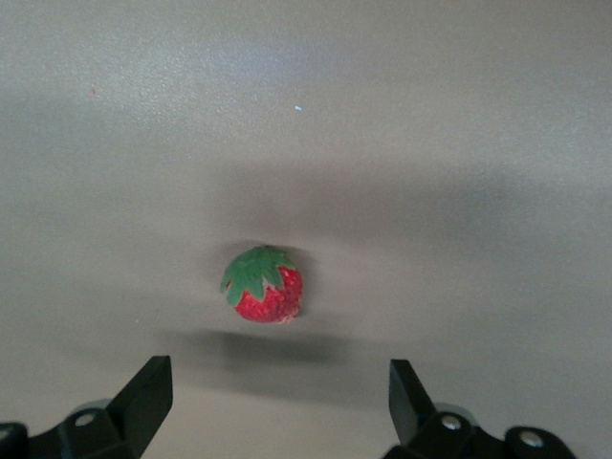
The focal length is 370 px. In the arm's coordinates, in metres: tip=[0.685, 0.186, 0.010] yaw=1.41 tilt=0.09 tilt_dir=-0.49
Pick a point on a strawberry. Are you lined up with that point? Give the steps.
Strawberry: pixel (262, 282)
Where the gripper would land: (286, 349)
Gap right in the picture ≈ -0.005 m
Gap up in the picture ≈ 0.045 m
Picture right, in the arm's axes = (cos(yaw), sin(yaw)) = (cos(1.41), sin(1.41)) = (0.160, 0.987)
Picture up, in the arm's axes = (-sin(yaw), cos(yaw)) = (-0.987, 0.160)
Move = gap right × picture right + gap up × picture up = -0.005 × (0.160, 0.987) + 0.045 × (-0.987, 0.160) = (-0.045, 0.002) m
Target = tip + move = (0.685, 0.186) + (-0.045, 0.002) = (0.640, 0.188) m
Distance to move = √((-0.045)² + 0.002²) = 0.045 m
Lined up (within 0.02 m)? 0.045 ≥ 0.02, so no
